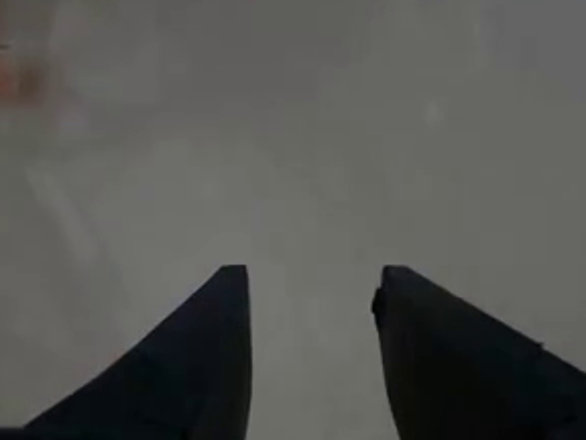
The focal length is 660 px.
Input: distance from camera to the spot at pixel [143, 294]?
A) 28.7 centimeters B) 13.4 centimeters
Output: A
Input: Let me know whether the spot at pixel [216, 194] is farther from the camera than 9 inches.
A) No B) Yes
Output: B
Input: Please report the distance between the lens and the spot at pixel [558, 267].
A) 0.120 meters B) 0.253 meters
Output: B
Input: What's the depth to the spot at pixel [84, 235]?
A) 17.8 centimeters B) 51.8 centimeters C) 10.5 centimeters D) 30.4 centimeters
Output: D
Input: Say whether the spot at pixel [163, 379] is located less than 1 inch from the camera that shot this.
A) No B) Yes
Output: A
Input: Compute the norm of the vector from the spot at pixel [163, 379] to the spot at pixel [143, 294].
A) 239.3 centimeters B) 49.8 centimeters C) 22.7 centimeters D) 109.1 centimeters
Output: C
